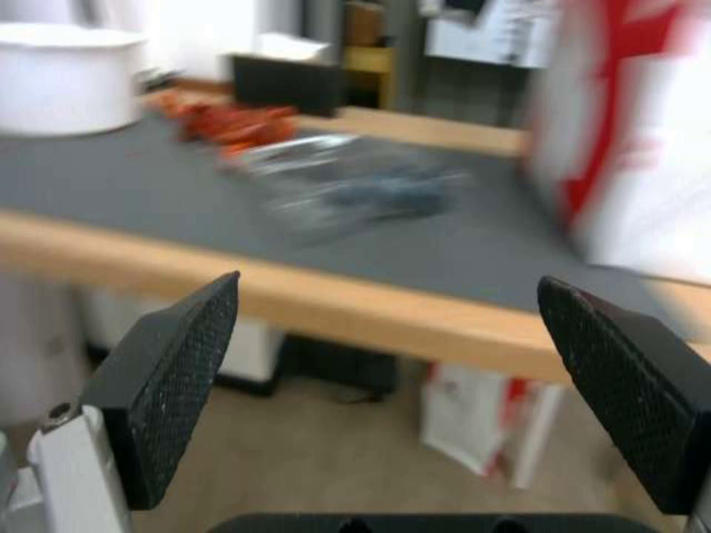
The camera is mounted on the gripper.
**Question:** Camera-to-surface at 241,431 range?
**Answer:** 111.3cm

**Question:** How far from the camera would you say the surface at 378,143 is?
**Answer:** 60.2cm

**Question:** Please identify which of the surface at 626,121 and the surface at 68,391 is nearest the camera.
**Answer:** the surface at 626,121

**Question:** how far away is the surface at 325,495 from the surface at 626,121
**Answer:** 94.5cm

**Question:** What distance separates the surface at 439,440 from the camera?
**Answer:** 110.7cm

